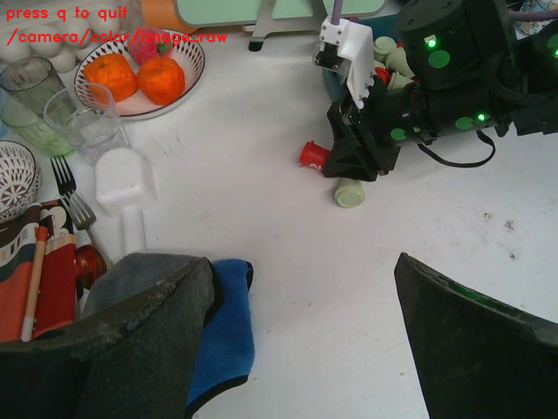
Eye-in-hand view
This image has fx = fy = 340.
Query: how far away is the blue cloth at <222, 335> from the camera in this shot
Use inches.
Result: 13.3 inches
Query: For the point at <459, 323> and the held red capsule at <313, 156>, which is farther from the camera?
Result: The held red capsule at <313, 156>
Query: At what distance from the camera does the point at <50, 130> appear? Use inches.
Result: 17.7 inches
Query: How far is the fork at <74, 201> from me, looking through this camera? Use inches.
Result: 17.9 inches
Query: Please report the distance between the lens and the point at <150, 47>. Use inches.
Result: 21.0 inches
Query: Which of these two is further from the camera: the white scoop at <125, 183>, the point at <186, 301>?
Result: The white scoop at <125, 183>
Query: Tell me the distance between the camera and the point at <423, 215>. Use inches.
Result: 16.8 inches
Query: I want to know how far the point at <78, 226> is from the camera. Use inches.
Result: 17.3 inches
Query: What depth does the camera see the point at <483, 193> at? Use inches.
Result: 17.3 inches
